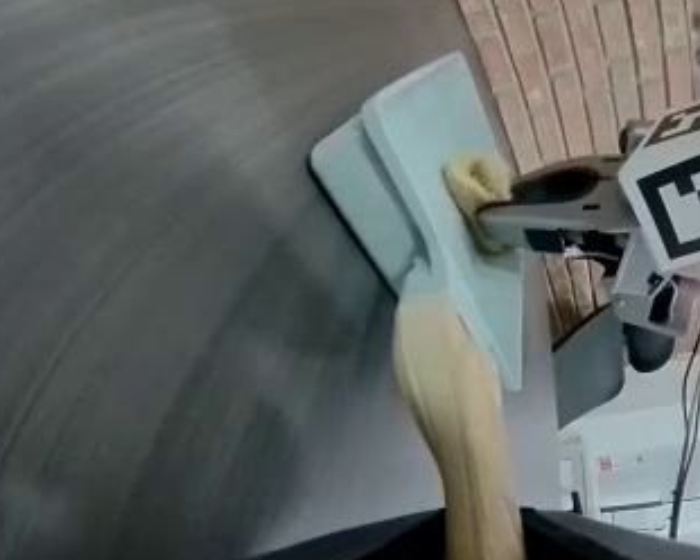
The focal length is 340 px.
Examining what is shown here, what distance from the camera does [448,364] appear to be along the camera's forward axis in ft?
0.30

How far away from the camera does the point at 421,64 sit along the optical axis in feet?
0.89

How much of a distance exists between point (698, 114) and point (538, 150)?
62.3 centimetres

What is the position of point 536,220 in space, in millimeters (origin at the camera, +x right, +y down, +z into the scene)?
(118, -44, 202)

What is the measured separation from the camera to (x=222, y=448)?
76 millimetres

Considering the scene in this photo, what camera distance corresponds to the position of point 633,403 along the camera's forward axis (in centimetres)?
89.3

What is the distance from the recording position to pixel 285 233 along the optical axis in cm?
11.2

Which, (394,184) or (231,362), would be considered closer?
(231,362)

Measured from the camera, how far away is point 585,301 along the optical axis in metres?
0.86

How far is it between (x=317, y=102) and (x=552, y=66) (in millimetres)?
655

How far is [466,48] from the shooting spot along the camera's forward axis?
499 mm

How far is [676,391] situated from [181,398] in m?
1.43

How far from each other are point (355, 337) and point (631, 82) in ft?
2.51

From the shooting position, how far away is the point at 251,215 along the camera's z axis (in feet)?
0.34

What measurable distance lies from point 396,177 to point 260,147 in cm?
4.9

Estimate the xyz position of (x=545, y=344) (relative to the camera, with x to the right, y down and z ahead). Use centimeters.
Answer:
(33.7, 10.7, 52.4)

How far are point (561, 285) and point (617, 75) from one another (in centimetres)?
57.7

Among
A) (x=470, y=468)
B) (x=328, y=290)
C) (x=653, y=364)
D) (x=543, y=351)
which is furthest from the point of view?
(x=653, y=364)

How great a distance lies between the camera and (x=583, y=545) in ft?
0.16

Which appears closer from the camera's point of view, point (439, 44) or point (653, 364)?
point (439, 44)

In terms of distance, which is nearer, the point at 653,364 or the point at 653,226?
the point at 653,226

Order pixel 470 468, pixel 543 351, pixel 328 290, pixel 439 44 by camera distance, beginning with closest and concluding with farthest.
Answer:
pixel 470 468 < pixel 328 290 < pixel 439 44 < pixel 543 351

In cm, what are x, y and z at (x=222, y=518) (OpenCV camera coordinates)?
(-3.2, 5.0, 6.8)
